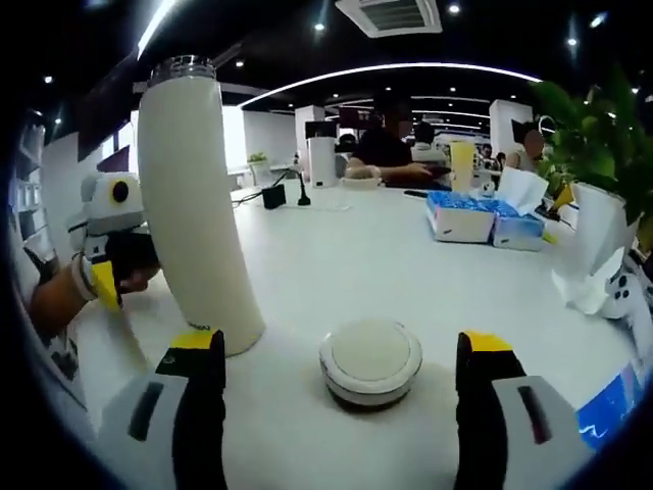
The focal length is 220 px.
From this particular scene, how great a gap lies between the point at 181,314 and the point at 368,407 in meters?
0.20

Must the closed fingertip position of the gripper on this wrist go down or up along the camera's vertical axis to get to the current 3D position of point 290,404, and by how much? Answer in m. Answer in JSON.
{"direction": "down", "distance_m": 0.050}

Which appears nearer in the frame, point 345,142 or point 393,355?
point 393,355

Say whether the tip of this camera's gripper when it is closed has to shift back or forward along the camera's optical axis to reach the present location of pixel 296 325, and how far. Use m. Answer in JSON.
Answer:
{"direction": "forward", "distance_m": 0.046}

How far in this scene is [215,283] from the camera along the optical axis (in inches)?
4.71

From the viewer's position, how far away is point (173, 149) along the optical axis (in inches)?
3.28

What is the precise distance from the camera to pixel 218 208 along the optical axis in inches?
4.57

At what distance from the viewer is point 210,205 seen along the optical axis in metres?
0.11

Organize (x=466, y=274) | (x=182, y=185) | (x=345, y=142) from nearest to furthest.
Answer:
(x=182, y=185) < (x=466, y=274) < (x=345, y=142)

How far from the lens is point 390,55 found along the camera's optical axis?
2790 millimetres

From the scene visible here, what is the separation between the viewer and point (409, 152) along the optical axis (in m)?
1.03

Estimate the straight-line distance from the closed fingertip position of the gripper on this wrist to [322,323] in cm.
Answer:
5.7

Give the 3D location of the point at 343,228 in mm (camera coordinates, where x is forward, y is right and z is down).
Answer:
(401, 9, -17)

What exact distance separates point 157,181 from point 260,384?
0.14m

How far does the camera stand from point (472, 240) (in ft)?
0.99

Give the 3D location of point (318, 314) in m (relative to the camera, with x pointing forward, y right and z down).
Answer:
(0.186, -0.018, 0.070)

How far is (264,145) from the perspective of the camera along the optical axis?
211.95 inches

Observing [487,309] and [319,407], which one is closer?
[319,407]

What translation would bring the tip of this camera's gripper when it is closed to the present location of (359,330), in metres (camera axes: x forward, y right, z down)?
(-0.004, 0.002, 0.002)

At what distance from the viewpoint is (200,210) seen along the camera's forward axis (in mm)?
105

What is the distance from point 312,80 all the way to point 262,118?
2216 mm

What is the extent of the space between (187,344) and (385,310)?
0.16m

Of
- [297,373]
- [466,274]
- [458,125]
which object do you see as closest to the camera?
[297,373]

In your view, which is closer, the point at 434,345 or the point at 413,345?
the point at 413,345

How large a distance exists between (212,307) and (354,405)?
111mm

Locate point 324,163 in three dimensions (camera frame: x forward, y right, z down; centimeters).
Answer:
(86.1, -5.6, -30.7)

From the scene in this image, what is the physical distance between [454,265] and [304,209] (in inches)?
15.53
